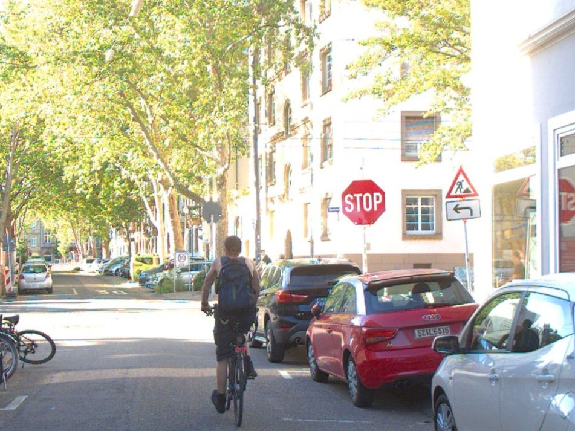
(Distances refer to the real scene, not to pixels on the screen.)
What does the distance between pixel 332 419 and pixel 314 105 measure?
122 feet

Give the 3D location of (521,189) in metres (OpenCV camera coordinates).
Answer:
(3.88, -0.41, 16.83)

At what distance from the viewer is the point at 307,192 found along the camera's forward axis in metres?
47.7

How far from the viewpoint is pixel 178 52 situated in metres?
36.0

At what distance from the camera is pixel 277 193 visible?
5348cm

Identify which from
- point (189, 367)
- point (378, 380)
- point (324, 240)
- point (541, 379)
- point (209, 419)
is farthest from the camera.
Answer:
point (324, 240)

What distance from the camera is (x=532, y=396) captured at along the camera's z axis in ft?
19.9

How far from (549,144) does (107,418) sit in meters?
8.50

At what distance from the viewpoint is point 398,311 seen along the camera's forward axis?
35.8ft

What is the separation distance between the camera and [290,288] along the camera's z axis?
51.6ft

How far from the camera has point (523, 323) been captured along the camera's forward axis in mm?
6540

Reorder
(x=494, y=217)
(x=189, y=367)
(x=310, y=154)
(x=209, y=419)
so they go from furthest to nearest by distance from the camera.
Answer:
(x=310, y=154) > (x=494, y=217) > (x=189, y=367) > (x=209, y=419)

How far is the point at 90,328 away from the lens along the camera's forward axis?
911 inches

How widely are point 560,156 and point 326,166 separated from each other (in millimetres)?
30023

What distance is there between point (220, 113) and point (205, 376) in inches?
1010

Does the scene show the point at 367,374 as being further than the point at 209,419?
Yes

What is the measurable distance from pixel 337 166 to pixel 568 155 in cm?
2871

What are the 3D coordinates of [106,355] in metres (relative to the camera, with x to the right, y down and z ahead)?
(-3.07, 2.28, 16.36)

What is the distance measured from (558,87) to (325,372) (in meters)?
5.27

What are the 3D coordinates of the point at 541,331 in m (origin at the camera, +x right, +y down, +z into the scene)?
(1.60, 0.70, 6.34)

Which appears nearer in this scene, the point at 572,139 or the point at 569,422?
the point at 569,422

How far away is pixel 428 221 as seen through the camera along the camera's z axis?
1695 inches

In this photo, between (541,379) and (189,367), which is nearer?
(541,379)
